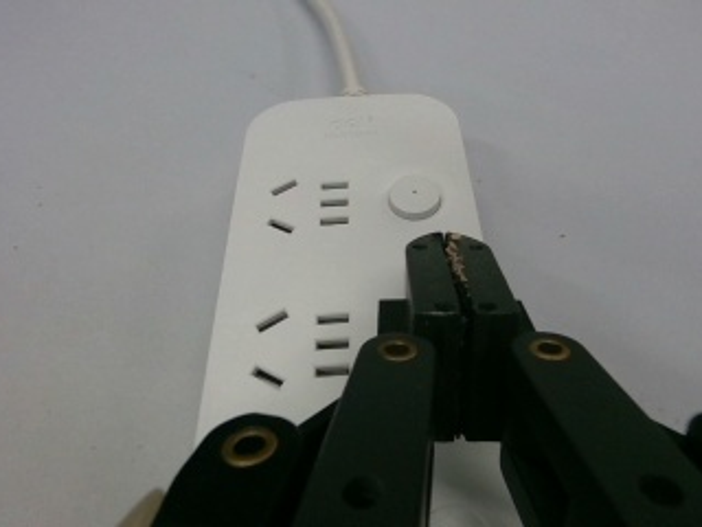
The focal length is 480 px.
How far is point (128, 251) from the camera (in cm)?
16.2
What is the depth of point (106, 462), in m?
0.122
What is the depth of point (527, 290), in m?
0.149
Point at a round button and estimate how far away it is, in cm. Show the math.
Position in the image: (413, 198)
Opposite edges: (389, 197), (439, 197)
Span in pixels = 439 - 389 = 50 px
Actual span ≈ 1.3 cm
Distance from the camera = focal length · actual span / span in pixels = 480 · 1.3 / 50 = 12.5 cm
